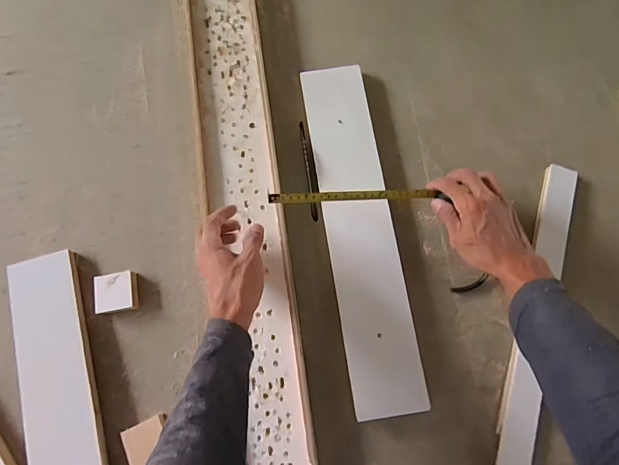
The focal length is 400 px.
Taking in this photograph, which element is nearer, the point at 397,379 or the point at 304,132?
the point at 397,379

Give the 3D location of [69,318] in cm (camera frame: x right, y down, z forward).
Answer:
(-31.7, 11.4, 52.6)

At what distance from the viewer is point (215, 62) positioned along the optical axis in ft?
2.030

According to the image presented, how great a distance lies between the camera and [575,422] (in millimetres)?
364

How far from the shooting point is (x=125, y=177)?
1.969 feet

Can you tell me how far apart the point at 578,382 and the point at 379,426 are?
23.8cm

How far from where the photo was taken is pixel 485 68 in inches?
25.08

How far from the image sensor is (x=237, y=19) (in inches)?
25.17

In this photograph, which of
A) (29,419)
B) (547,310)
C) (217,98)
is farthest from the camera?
(217,98)

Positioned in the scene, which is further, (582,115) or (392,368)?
(582,115)

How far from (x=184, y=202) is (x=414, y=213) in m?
0.334

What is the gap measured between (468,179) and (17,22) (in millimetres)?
763

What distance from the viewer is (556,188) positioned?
1.859 ft

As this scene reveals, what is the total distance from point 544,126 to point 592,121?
7.1cm

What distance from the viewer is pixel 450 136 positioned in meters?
0.608

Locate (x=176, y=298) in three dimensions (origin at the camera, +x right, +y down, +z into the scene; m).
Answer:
(-0.186, 0.092, 0.557)

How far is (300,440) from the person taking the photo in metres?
0.493

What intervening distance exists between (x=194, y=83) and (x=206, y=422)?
478 mm

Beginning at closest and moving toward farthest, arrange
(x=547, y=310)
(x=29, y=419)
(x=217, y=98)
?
(x=547, y=310) < (x=29, y=419) < (x=217, y=98)

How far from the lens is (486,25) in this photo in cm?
65.4

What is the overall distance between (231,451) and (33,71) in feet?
2.170

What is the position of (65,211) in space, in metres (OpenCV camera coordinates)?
(-0.363, -0.031, 0.594)

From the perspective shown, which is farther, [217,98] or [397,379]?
[217,98]
